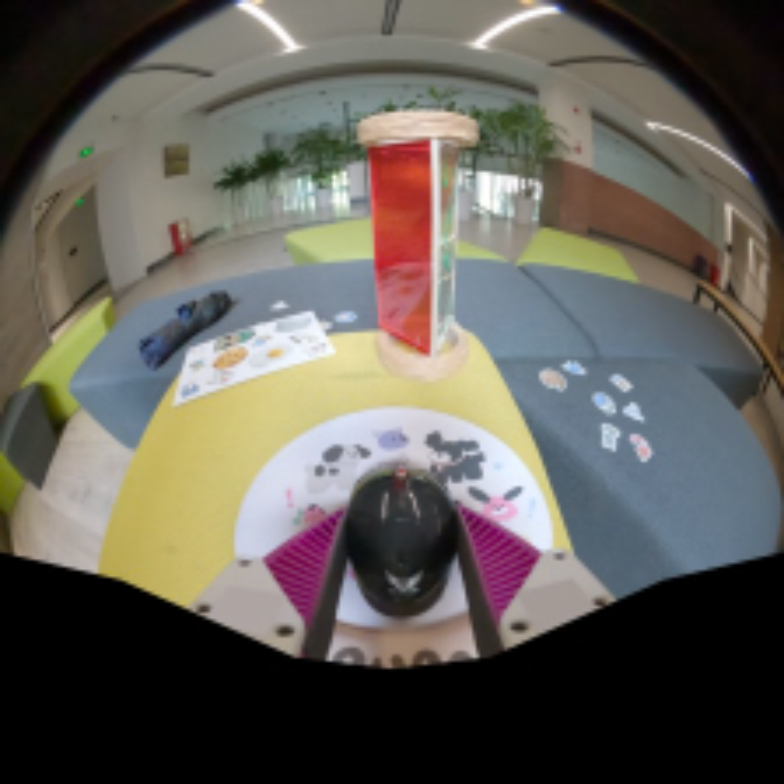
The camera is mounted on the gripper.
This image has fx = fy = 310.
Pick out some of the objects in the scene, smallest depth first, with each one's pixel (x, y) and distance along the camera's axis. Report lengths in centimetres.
1. white cartoon placemat: [316, 474]; 23.0 cm
2. small sticker: [642, 449]; 27.5 cm
3. small sticker: [610, 435]; 29.6 cm
4. small sticker: [600, 400]; 34.1 cm
5. small sticker: [551, 379]; 37.8 cm
6. white cartoon placemat: [264, 348]; 37.9 cm
7. red fire extinguisher box: [180, 232]; 364.5 cm
8. green potted plant: [316, 152]; 434.7 cm
9. green potted plant: [267, 166]; 438.5 cm
10. green potted plant: [232, 180]; 440.9 cm

